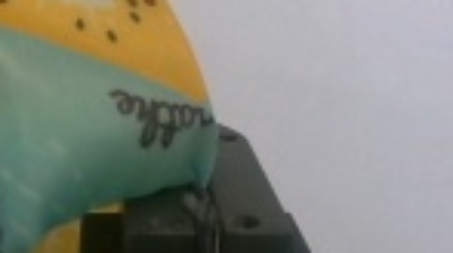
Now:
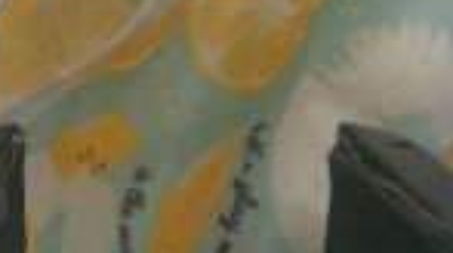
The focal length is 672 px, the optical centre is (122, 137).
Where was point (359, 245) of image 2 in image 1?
on the gripper
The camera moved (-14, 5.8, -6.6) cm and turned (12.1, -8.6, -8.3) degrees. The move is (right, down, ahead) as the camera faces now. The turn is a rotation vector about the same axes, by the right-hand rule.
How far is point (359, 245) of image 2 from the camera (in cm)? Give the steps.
Same point in image 1: it moves with the camera, so can't triangulate
Depth ≈ 8.8 cm
